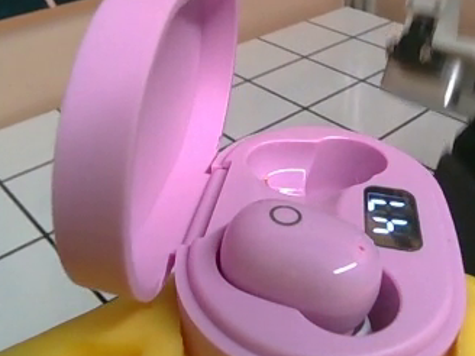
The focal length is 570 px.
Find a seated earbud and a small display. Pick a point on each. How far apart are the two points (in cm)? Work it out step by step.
Seated earbud: pixel (293, 255), depth ~ 7.0 cm
Small display: pixel (393, 222), depth ~ 8.7 cm
Offset across the image ~ 1.5 cm
Depth offset = 8.7 - 7.0 = 1.7 cm
Straight-line distance = sqrt(offset across the image**2 + depth offset**2) = sqrt(1.5**2 + 1.7**2) = 2.3 cm
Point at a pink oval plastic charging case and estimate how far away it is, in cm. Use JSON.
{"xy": [148, 197], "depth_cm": 8.3}
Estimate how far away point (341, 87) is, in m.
0.69
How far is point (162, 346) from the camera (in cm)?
6.8
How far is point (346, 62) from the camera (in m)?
0.76
